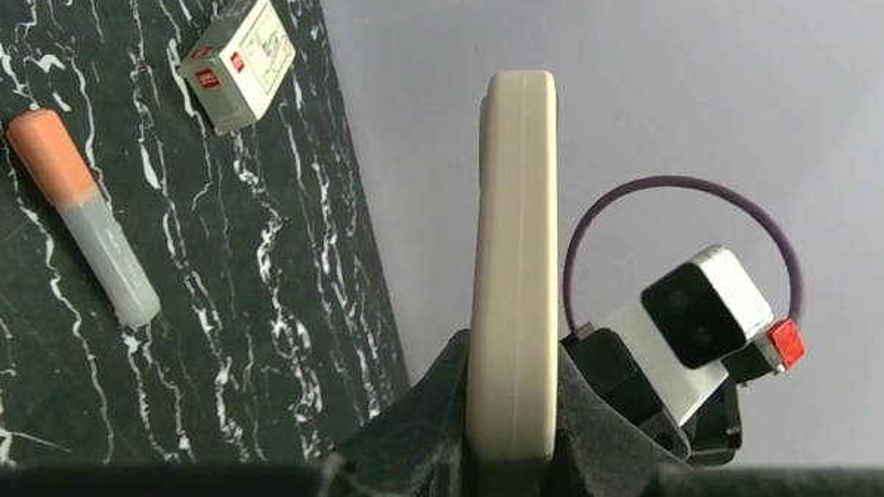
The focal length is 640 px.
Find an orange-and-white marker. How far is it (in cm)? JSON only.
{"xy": [40, 141], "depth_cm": 29.4}
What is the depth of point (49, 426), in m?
0.291
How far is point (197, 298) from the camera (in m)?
0.410
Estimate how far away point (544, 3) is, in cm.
71.4
